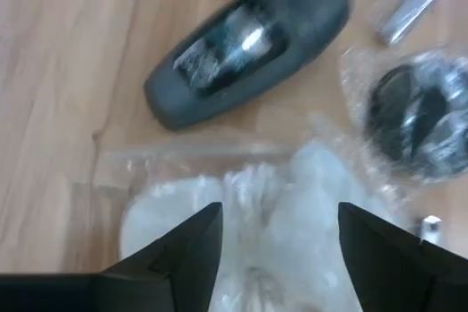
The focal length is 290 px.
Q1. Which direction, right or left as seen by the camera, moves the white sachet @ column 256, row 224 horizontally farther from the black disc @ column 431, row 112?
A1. left

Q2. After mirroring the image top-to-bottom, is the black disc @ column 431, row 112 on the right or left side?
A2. right

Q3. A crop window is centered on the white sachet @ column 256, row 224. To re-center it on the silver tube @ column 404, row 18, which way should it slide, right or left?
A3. right

